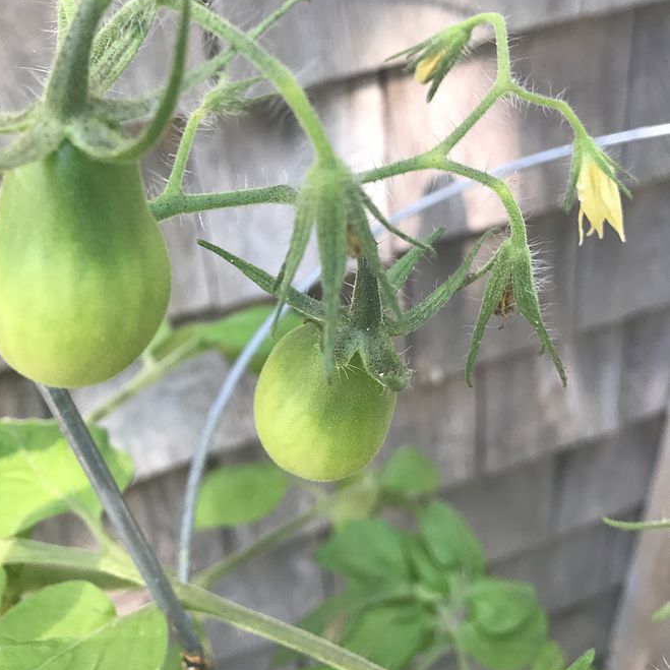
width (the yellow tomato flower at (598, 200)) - 0.4 inches.
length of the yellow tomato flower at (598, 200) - 0.7 inches.
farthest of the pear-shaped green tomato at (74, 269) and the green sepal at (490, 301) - The green sepal.
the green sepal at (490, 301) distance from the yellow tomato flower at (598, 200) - 2.0 inches.
